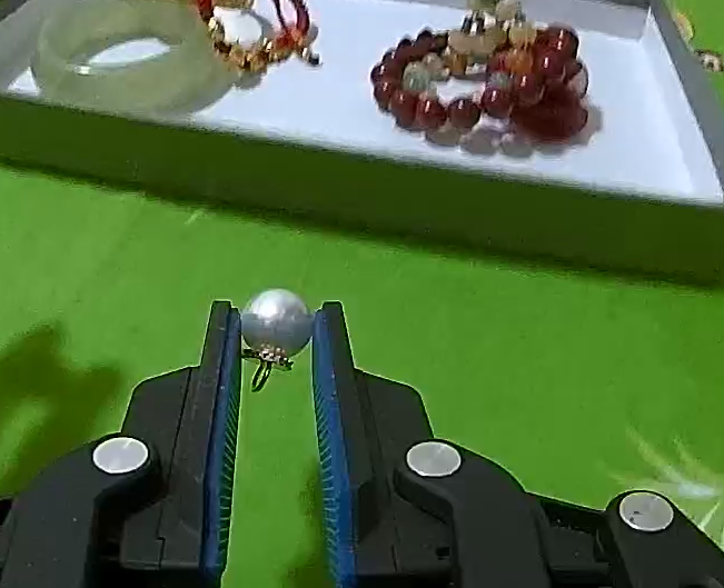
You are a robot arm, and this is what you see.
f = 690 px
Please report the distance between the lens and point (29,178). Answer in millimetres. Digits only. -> 216
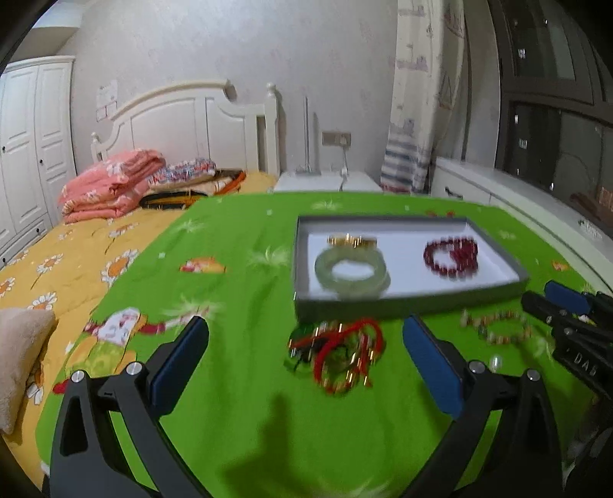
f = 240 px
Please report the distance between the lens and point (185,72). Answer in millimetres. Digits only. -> 1059
